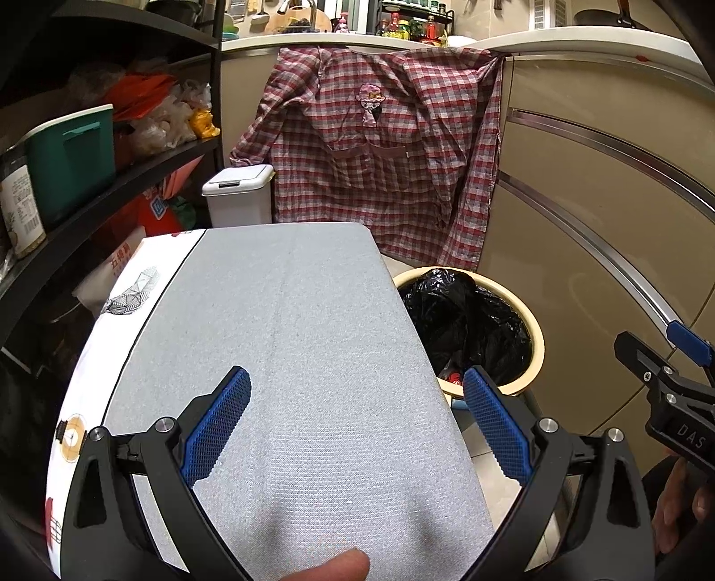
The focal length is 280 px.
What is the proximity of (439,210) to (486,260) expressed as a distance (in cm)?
20.9

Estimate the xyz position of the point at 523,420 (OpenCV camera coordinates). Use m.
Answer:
(0.052, 0.041, 0.068)

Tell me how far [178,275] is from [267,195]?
1.770 ft

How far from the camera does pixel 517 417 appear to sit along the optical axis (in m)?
0.070

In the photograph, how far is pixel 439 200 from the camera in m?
0.738

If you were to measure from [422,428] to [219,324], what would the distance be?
0.874 ft

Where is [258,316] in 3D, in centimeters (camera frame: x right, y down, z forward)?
(-12.8, 3.2, 33.6)

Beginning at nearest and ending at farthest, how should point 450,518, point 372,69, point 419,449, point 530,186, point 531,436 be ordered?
point 531,436
point 450,518
point 419,449
point 530,186
point 372,69

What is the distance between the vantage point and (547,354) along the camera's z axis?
46.3 centimetres

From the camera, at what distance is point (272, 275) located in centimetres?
40.5

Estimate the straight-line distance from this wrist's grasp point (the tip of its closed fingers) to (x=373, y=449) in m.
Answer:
0.135

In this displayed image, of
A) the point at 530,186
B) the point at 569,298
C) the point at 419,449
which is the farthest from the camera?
the point at 530,186

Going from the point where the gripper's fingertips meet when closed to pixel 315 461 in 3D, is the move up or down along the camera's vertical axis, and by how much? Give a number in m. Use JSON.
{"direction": "down", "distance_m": 0.112}

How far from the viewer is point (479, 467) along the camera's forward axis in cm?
44.9

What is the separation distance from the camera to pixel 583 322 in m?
0.363

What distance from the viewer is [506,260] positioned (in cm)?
60.4

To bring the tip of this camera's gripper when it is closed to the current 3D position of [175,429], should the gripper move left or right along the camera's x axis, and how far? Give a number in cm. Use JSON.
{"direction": "left", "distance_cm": 5.4}

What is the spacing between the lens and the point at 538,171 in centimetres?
45.0

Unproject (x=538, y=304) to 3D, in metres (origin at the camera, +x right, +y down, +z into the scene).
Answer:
(0.382, 0.029, 0.492)

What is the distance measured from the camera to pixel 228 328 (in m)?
0.315

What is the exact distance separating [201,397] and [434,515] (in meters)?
0.207

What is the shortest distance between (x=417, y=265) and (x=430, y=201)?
9.84 inches

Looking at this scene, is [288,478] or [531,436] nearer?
[531,436]

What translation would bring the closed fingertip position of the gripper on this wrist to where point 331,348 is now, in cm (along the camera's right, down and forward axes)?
(-3.0, 3.0, 17.6)

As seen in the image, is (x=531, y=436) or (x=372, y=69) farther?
(x=372, y=69)

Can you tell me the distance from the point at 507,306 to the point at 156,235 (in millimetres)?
815
